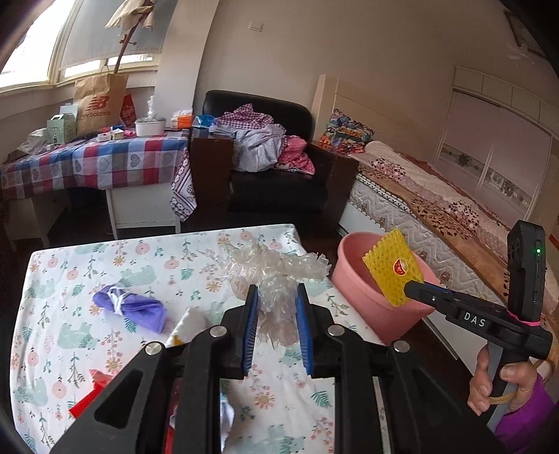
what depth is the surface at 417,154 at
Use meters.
The camera is 2.218 m from the surface at 417,154.
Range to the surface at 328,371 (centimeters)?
6.4 cm from the camera.
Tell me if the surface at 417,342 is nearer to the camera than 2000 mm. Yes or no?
Yes.
